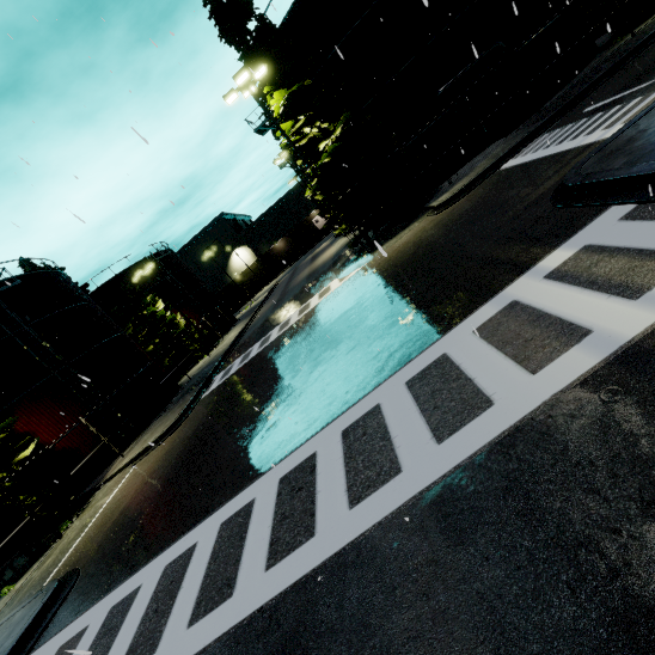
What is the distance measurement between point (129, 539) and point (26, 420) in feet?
52.5

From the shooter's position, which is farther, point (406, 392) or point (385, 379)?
point (385, 379)

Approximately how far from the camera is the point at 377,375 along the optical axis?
748 cm

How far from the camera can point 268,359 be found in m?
16.3

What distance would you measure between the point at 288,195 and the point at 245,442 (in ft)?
221

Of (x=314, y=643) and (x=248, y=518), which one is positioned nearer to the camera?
(x=314, y=643)

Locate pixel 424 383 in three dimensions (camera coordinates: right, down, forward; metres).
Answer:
(1.54, 0.87, 6.03)

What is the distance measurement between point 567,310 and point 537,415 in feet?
5.95

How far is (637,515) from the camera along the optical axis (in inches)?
105

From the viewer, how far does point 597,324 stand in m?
4.38

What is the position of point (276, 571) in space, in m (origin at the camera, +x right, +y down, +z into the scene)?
(-0.63, 3.07, 4.96)

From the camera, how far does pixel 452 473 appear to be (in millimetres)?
4172

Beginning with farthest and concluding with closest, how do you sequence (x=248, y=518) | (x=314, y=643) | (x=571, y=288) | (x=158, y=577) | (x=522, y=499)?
1. (x=158, y=577)
2. (x=248, y=518)
3. (x=571, y=288)
4. (x=314, y=643)
5. (x=522, y=499)

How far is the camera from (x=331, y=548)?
15.1ft

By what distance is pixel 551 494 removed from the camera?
10.6ft

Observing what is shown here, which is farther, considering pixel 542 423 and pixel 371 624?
pixel 542 423

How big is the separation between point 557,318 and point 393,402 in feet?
8.82

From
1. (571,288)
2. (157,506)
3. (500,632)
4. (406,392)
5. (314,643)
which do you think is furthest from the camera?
(157,506)

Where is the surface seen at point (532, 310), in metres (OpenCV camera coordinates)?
(3.02, -0.26, 5.53)

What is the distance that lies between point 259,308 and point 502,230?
33909mm

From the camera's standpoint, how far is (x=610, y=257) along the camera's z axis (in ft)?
17.1

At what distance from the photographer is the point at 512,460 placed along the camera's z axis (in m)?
3.76

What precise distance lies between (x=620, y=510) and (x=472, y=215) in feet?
35.3
